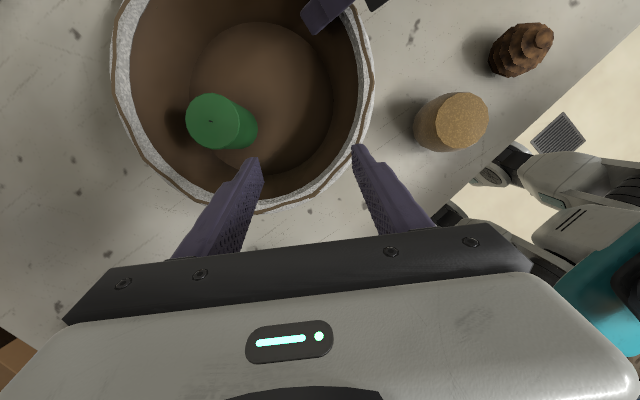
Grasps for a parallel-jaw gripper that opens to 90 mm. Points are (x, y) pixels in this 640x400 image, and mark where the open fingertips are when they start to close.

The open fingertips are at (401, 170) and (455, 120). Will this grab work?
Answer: No

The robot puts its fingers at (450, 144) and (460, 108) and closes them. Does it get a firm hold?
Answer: No

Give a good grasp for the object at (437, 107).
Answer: [[443, 85], [448, 158]]

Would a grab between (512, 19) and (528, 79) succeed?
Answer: Yes

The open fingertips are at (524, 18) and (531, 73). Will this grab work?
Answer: Yes

